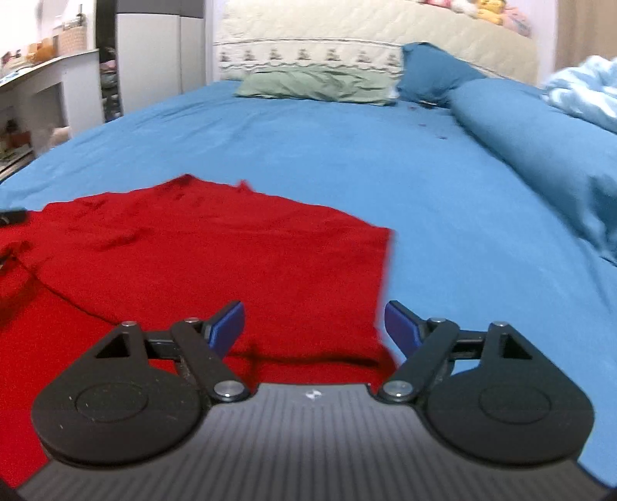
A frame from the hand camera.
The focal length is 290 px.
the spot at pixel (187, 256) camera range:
242 millimetres.
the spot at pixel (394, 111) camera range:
936 millimetres.
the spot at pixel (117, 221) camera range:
290 millimetres.
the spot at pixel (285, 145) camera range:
531 millimetres.
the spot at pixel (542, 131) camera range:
384 millimetres.
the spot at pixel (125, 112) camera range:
1046 millimetres.
